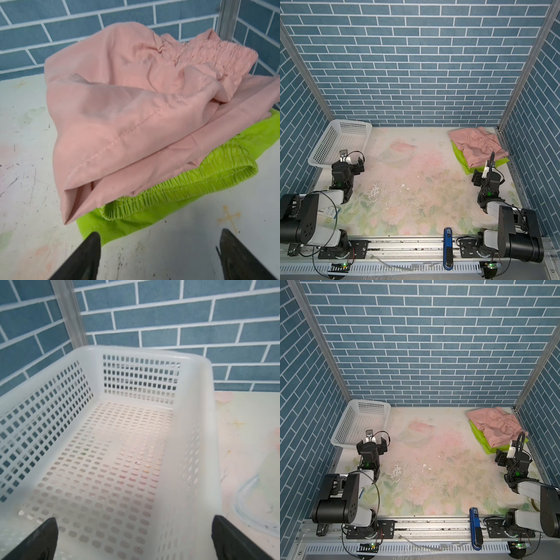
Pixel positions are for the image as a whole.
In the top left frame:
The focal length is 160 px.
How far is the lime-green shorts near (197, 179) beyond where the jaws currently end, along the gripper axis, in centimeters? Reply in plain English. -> In the pointing direction, the distance still to close between the jaws and the lime-green shorts near (197, 179) is 8.3 cm.
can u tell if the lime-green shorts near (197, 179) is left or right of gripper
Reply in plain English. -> From the hand's current position, the lime-green shorts near (197, 179) is to the right.
